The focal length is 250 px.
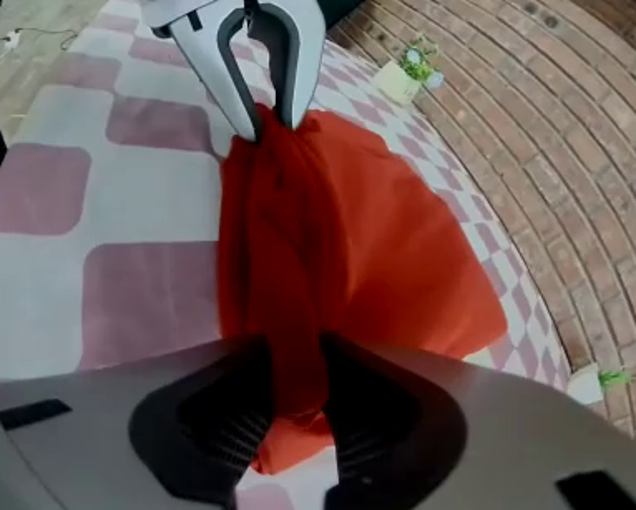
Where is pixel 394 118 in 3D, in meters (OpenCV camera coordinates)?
(0.172, -0.292, 0.485)

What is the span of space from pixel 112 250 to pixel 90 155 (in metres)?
0.075

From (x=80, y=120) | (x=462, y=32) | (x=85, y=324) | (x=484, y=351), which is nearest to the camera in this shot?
(x=85, y=324)

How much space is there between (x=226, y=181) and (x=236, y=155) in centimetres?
2.1

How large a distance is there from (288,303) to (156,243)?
3.37 inches

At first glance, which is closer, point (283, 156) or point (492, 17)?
point (283, 156)

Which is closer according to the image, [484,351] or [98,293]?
[98,293]

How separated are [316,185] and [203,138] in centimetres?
11.8

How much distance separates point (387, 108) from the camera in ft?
1.653

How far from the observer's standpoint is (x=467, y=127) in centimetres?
57.1

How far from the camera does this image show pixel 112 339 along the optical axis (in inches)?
3.91

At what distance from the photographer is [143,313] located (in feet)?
0.372

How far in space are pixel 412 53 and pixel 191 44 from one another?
0.589 metres

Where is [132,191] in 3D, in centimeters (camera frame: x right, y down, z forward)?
(-11.8, -3.6, 13.2)

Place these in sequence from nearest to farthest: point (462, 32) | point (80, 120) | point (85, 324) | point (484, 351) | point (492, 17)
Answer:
point (85, 324) < point (80, 120) < point (484, 351) < point (492, 17) < point (462, 32)

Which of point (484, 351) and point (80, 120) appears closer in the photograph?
point (80, 120)

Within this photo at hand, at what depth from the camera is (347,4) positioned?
641 millimetres

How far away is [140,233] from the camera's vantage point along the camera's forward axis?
0.416 ft

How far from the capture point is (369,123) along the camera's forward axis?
0.394m

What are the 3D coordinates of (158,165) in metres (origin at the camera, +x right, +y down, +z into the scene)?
(-0.113, -0.060, 0.149)

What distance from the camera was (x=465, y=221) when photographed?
41.3cm

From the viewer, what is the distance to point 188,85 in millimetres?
197

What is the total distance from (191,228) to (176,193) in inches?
1.12
